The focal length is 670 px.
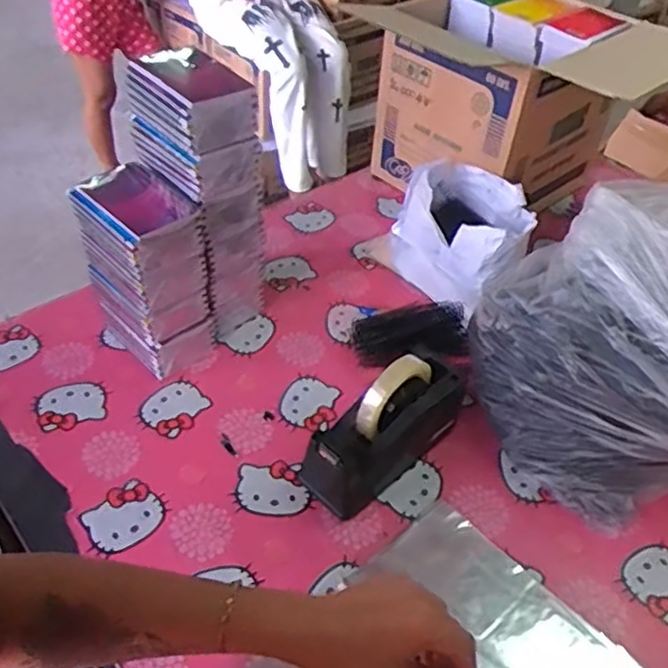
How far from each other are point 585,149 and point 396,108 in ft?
1.154

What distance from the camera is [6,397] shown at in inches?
33.90

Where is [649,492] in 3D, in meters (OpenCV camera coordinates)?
(0.372, 0.187, 0.785)

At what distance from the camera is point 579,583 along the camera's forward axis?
71.1 centimetres

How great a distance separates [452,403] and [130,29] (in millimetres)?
2370

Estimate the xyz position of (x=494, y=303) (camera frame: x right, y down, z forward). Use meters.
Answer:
(0.197, -0.037, 0.820)

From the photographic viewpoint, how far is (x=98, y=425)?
830 millimetres

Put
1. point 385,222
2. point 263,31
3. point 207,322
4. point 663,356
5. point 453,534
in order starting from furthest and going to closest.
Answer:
point 263,31
point 385,222
point 207,322
point 453,534
point 663,356

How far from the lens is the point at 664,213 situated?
30.56 inches

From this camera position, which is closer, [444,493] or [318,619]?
[318,619]

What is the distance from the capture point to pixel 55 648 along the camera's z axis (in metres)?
0.439

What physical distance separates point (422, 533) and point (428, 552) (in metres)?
0.024

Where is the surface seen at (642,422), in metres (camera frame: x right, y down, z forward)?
(0.332, 0.095, 0.714)

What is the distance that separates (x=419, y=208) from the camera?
3.483 feet

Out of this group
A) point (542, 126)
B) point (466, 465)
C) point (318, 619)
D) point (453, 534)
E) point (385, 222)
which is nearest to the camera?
point (318, 619)

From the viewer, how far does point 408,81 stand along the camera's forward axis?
111.2 cm

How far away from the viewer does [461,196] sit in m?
1.107

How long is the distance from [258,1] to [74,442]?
1.795m

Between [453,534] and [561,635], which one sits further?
[453,534]

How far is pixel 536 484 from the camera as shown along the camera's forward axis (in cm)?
78.5

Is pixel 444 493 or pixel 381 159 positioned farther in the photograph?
pixel 381 159

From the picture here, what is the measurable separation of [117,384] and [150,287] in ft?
0.537

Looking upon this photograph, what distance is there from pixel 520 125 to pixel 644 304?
43.3 centimetres
